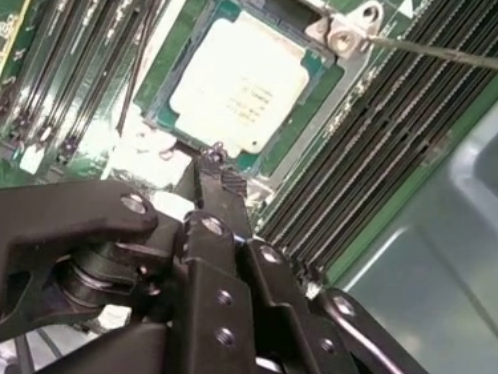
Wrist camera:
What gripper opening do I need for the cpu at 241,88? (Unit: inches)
1.7 in

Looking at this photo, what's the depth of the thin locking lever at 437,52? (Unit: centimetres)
15.2 cm

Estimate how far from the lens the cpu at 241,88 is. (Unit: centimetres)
19.9 cm

